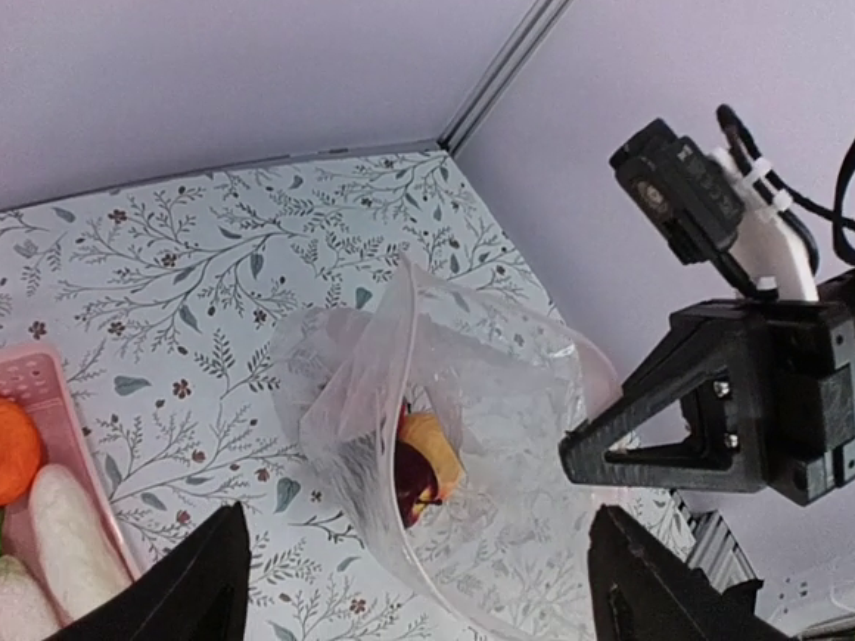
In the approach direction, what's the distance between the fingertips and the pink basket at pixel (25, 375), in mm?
about 159 millimetres

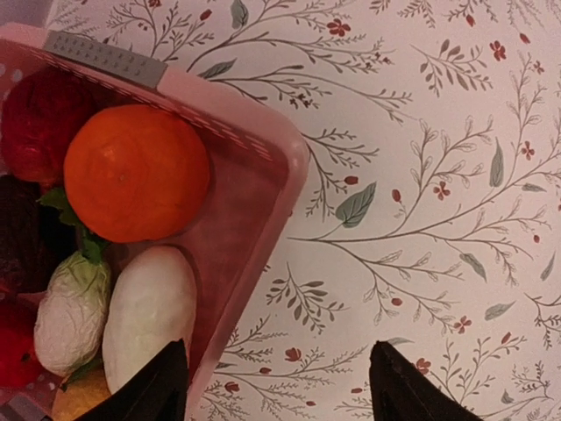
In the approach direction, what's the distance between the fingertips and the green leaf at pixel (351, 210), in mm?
about 101 millimetres

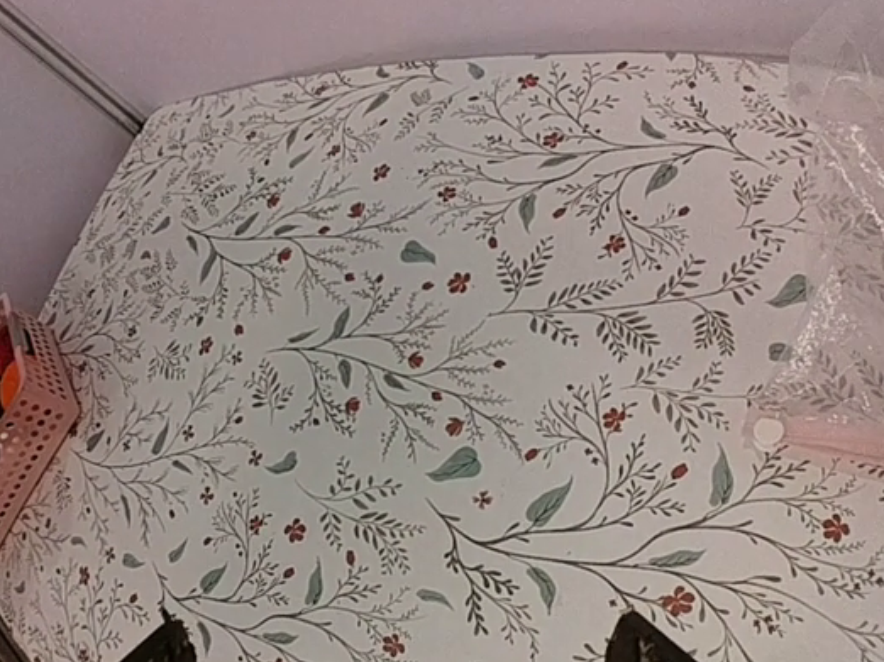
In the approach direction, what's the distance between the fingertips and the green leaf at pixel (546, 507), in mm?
about 177 millimetres

